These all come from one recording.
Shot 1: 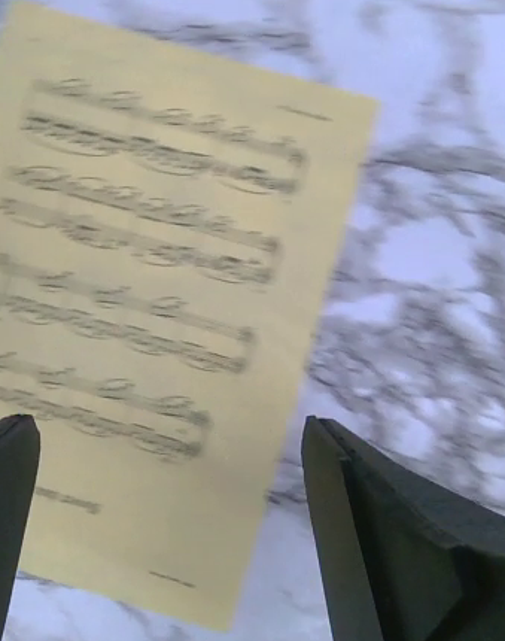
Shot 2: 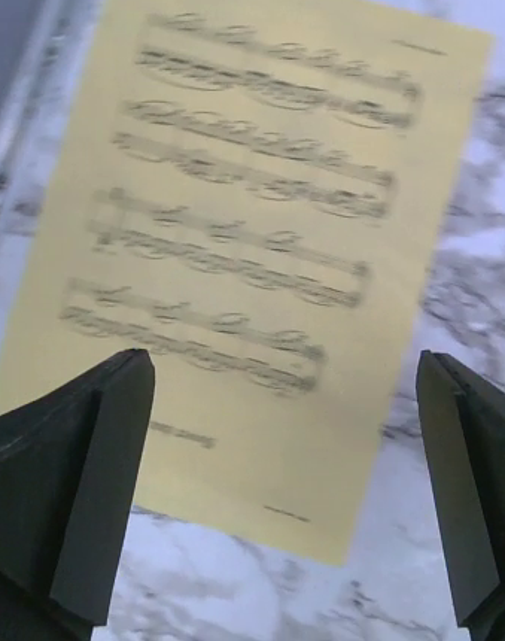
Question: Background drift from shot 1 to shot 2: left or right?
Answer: right

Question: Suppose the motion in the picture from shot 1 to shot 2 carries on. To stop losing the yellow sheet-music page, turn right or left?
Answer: right

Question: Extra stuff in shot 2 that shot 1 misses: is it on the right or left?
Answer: left

